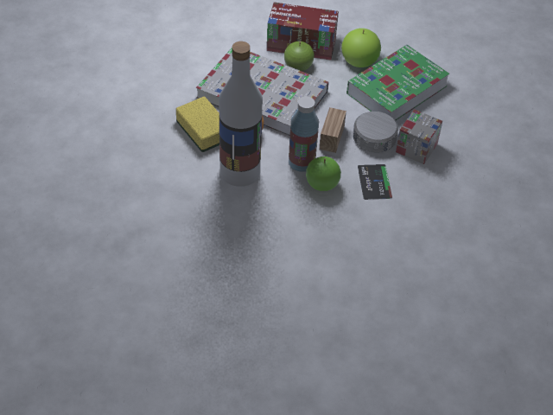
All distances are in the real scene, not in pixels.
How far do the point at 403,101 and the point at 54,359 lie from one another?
837 millimetres

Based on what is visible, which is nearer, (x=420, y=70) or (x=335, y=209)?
(x=335, y=209)

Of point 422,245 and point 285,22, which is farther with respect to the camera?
point 285,22

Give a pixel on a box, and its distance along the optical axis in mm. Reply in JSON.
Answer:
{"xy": [301, 28], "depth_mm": 2033}

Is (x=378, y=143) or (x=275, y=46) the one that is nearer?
(x=378, y=143)

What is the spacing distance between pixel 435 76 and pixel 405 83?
0.065 metres

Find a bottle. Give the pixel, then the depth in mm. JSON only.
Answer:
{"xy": [240, 122], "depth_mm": 1718}

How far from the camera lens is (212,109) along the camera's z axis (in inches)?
75.66

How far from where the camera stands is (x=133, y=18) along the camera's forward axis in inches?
84.61

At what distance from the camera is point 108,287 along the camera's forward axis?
5.527 ft

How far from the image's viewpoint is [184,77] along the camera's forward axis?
203.3cm

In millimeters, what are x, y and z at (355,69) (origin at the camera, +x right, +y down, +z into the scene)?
(164, -285, 2065)

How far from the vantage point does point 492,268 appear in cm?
173.8

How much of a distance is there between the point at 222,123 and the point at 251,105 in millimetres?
70

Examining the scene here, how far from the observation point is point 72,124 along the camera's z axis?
6.342ft

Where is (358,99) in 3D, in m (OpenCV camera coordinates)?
(0.164, -0.216, 2.001)

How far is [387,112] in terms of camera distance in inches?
76.71

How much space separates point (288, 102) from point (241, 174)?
0.218m

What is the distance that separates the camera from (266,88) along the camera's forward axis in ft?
6.492
